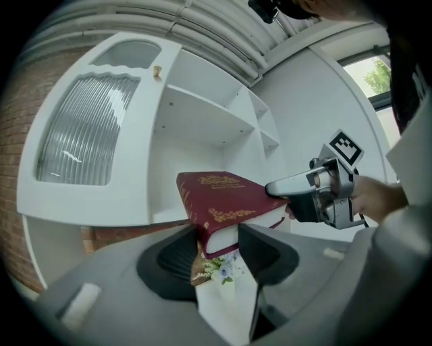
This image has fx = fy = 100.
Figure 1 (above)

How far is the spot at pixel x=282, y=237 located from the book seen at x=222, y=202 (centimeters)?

I'd say 7.7 cm.

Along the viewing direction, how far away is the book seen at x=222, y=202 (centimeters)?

Roughly 12.6 cm from the viewpoint.

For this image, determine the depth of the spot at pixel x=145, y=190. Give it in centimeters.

I'd estimate 13.5 cm.

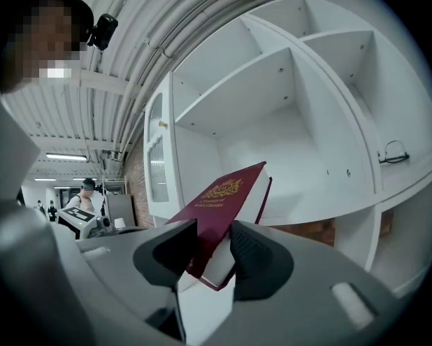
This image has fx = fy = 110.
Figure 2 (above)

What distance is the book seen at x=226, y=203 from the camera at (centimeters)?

I'd say 13.3 cm.

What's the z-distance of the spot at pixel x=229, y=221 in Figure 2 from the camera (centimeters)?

11.1 cm.

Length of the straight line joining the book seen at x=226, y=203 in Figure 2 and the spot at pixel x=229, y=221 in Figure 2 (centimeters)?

2.6 cm or so.

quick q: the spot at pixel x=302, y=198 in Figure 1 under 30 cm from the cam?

Yes.

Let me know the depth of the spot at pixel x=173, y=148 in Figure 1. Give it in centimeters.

I'd say 42.9 cm.

